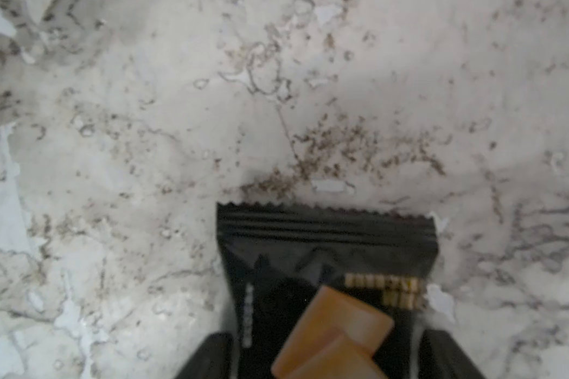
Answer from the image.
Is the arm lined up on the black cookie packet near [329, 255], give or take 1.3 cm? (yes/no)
No
